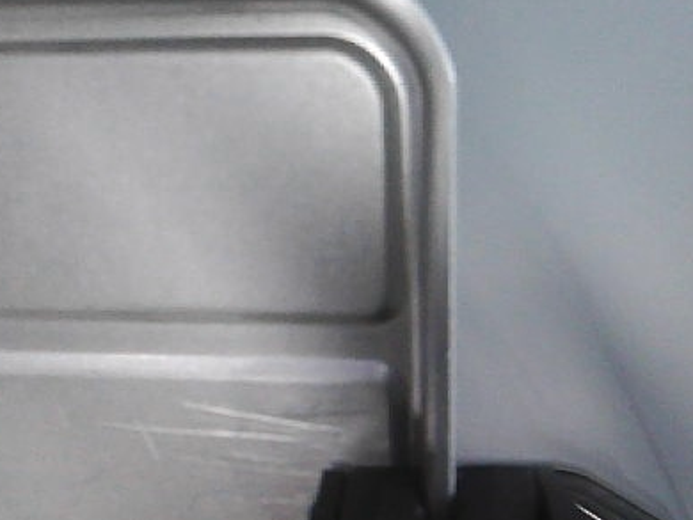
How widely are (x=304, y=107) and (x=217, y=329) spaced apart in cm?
3.4

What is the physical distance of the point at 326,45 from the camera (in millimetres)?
105

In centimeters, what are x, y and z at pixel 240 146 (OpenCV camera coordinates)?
(-1.3, -1.4, 11.3)

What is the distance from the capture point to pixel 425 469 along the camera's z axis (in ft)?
0.353

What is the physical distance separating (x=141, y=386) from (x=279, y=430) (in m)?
0.021

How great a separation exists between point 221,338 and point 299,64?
41 mm

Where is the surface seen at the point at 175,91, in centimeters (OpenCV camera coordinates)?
(-2.1, -2.1, 11.1)

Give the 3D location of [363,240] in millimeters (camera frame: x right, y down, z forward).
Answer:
(2, -2, 113)

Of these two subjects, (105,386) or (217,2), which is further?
(105,386)

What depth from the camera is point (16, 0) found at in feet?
0.353

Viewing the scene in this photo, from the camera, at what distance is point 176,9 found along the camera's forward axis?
10.5 cm

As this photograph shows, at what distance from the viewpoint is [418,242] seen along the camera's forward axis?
11.0 cm

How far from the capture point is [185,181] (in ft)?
0.376

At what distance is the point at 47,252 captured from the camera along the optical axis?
12.3 centimetres

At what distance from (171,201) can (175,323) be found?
0.73 inches

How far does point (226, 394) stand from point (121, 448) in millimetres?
20

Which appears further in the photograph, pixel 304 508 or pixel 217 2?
pixel 304 508

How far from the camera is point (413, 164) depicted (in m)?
0.108

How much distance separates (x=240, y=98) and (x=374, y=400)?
0.043 meters

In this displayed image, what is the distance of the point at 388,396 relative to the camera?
11.9 centimetres

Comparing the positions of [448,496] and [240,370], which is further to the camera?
[240,370]
